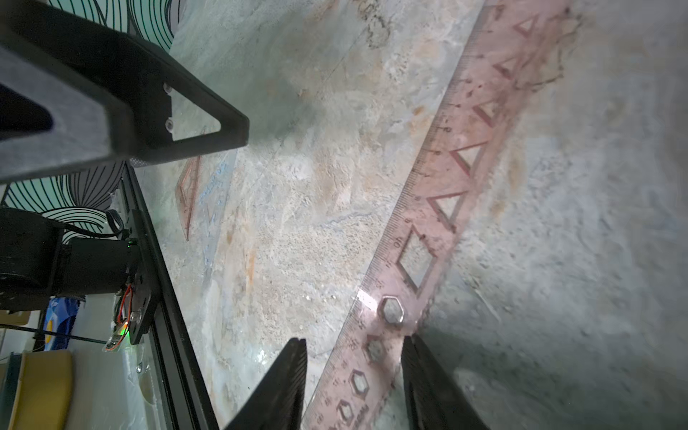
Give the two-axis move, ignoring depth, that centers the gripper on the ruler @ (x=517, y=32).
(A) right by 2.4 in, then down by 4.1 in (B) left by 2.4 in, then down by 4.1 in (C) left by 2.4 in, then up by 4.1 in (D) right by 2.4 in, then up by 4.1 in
(D)
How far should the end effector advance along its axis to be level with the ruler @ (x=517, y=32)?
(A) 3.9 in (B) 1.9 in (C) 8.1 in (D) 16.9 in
(B)
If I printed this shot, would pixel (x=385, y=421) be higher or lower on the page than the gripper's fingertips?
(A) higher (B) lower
(B)
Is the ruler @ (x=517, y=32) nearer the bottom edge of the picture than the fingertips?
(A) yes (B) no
(B)
